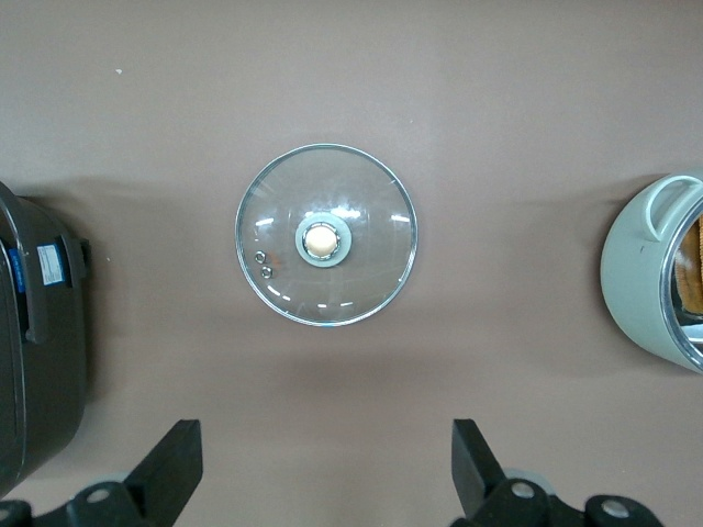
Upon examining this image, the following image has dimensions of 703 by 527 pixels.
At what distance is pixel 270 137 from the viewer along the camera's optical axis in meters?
0.551

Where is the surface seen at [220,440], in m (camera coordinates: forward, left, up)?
(0.602, 0.192, -0.246)

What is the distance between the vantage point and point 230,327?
1.911 feet

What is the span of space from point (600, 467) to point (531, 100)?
51.3 centimetres

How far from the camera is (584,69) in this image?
53.4 centimetres

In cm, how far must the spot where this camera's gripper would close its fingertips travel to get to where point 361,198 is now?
42.2

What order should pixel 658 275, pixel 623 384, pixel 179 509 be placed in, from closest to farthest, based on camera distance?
pixel 179 509
pixel 658 275
pixel 623 384

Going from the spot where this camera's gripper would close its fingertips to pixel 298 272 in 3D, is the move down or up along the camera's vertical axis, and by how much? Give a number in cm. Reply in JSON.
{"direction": "up", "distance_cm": 5.6}

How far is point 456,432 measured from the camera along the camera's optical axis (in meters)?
0.143

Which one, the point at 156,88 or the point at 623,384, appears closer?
the point at 156,88

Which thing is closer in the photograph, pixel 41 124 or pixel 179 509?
pixel 179 509

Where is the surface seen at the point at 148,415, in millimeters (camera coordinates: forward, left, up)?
(600, 293, -209)

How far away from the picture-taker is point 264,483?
60.9 cm

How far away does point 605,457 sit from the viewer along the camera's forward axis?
1.948 feet

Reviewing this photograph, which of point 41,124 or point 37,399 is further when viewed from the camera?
point 41,124

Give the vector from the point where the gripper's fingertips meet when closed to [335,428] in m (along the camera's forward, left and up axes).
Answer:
(0.433, 0.017, -0.163)

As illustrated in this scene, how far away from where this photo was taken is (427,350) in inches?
22.87

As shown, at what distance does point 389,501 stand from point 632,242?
47.0 cm

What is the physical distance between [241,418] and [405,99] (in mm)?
487

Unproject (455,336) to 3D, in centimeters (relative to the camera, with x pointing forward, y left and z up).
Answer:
(57.8, -13.6, -9.3)

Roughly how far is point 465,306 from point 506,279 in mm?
66

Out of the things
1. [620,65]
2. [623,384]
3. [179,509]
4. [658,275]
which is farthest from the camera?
[623,384]

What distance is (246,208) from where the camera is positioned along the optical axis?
1.835 feet

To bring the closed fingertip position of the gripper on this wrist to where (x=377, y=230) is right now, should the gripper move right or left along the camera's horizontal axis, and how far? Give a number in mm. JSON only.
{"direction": "right", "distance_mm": 40}

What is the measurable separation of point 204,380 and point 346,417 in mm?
205

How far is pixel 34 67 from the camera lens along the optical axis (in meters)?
0.546

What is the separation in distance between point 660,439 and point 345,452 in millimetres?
441
